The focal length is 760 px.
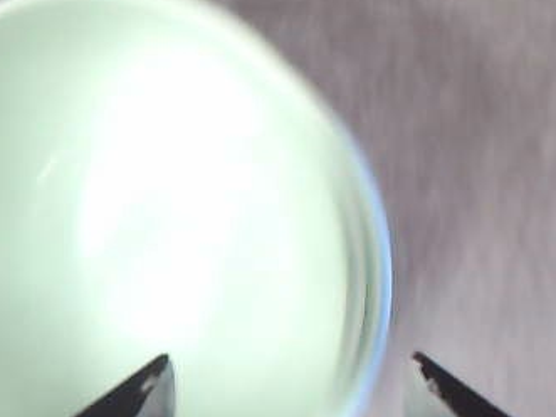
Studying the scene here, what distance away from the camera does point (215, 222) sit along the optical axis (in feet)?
0.804

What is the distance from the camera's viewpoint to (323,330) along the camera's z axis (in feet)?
0.726

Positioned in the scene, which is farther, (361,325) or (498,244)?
(498,244)

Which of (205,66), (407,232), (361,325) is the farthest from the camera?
(407,232)

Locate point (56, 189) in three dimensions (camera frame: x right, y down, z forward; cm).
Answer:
(-7.0, -0.6, 24.0)

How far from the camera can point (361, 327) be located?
0.179m

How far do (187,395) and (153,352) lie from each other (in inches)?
0.79

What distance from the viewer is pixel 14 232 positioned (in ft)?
0.759

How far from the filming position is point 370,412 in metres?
0.235

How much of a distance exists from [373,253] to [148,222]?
99 millimetres

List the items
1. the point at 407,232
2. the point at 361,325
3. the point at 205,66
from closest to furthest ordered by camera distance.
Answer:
the point at 361,325 < the point at 205,66 < the point at 407,232

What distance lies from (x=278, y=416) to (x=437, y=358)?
56mm

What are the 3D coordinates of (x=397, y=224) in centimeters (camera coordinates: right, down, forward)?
(3.8, 0.5, 24.0)

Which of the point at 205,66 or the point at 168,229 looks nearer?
the point at 205,66

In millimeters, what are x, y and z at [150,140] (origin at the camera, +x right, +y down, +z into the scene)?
(-40, -21, 240)

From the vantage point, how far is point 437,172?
23.8cm

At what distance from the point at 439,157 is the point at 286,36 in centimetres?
6.7

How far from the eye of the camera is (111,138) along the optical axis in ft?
0.780

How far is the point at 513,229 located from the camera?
0.753 feet

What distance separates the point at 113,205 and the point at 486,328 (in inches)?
4.91

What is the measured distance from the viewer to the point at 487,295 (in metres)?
0.229

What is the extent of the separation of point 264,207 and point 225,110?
0.108ft

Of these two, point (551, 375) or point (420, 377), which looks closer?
point (420, 377)
